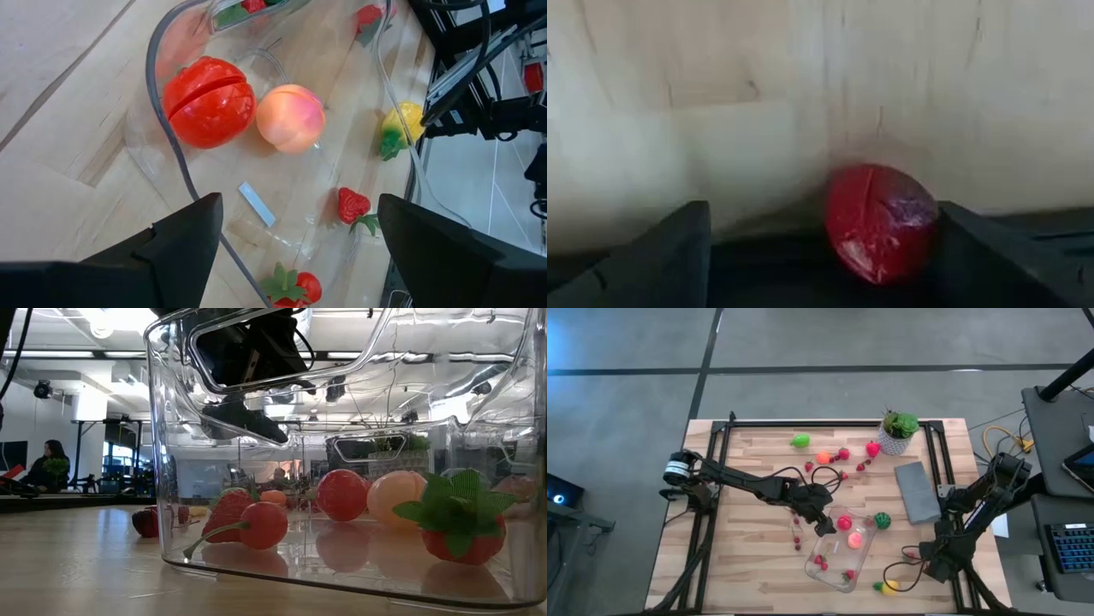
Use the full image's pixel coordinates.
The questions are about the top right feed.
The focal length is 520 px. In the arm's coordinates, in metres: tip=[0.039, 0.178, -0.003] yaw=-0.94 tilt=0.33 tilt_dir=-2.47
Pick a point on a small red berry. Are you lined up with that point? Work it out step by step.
Small red berry: at (881, 221)
Where the gripper would land: (834, 222)
Gap right in the image ≈ 0.007 m
Gap up in the image ≈ 0.010 m
Image right, in the arm's axes = (cos(yaw), sin(yaw)) = (cos(-0.94), sin(-0.94)) = (0.590, -0.808)
Image up, in the arm's axes = (-sin(yaw), cos(yaw)) = (0.808, 0.590)
Move = gap right * image right + gap up * image up = 0.007 * (0.590, -0.808) + 0.010 * (0.808, 0.590) = (0.012, 0.000) m
Goal = tip + move = (0.039, 0.178) + (0.012, 0.000) = (0.051, 0.178) m
Length of the move = sqrt(0.012^2 + 0.000^2) = 0.012 m
Lined up (within 0.02 m)? 0.012 < 0.02, so yes
